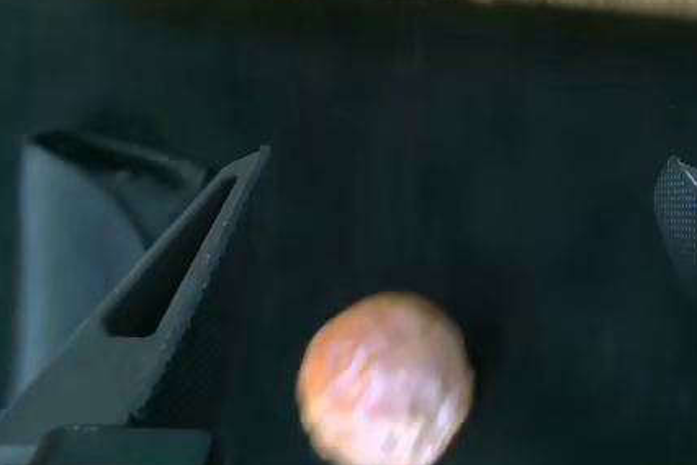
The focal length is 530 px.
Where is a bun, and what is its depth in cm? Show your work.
Position in the image: (385, 387)
Edges: (296, 385), (473, 385)
Size in pixels = 473 - 296 = 177 px
Real size: about 7.6 cm
Distance from the camera = focal length * real size / size in pixels = 530 * 7.6 / 177 = 22.8 cm
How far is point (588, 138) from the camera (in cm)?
23.3
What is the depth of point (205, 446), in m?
0.064
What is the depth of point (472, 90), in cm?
23.6
